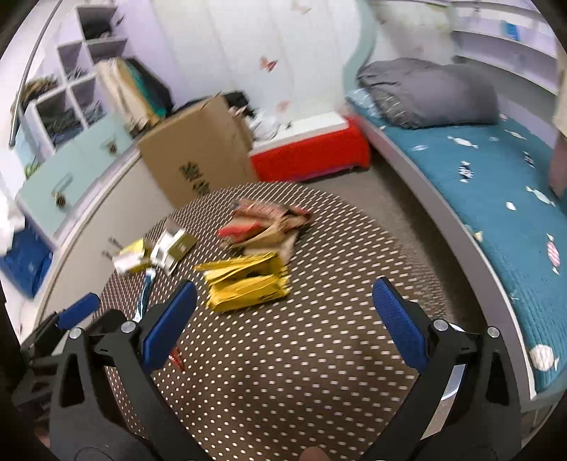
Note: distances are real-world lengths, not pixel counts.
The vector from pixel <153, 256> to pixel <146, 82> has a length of 1.27m.
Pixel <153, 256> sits 0.30m from the camera.
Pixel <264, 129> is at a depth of 1.38m.
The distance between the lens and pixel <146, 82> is 0.94m.
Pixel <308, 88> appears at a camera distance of 1.40m.
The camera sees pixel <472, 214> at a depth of 0.50m.
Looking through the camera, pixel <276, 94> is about 1.42m away.
